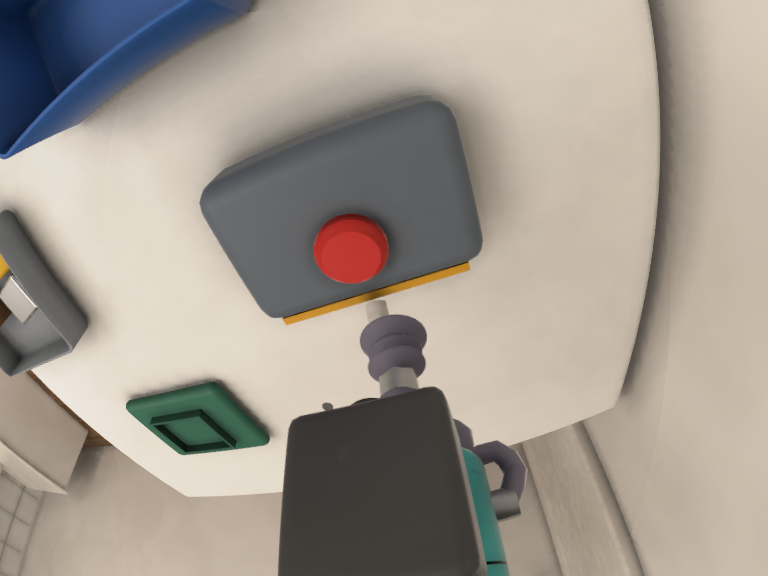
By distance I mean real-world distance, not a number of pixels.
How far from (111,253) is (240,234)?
0.14 m

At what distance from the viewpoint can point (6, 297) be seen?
0.622 ft

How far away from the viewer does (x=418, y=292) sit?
0.26 meters

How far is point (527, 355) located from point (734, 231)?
20.4 cm

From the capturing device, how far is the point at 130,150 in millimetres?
175

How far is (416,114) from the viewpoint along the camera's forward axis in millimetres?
146

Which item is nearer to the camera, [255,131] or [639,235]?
[255,131]

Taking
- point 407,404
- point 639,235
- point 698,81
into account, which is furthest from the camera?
point 639,235

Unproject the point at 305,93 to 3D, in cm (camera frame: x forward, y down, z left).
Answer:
(17.2, -10.3, 4.2)

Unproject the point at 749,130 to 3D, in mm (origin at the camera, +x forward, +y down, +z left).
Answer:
(121, -92, -213)

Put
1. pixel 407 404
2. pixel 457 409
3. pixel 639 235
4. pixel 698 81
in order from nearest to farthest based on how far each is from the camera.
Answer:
pixel 407 404
pixel 698 81
pixel 639 235
pixel 457 409

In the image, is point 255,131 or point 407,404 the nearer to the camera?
point 407,404

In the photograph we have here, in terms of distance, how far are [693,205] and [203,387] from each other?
429 mm

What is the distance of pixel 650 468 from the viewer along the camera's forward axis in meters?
0.34

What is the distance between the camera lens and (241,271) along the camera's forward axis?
18.3 centimetres

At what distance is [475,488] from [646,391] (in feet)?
1.30

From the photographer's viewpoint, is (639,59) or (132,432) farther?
(132,432)

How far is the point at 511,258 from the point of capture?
0.799ft

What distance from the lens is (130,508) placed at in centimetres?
150.5

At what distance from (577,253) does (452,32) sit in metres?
0.18

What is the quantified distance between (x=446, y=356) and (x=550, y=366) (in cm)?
11.2

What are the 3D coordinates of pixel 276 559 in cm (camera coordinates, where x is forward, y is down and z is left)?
(117.7, 112.5, 44.5)

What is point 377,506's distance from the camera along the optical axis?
4.9cm
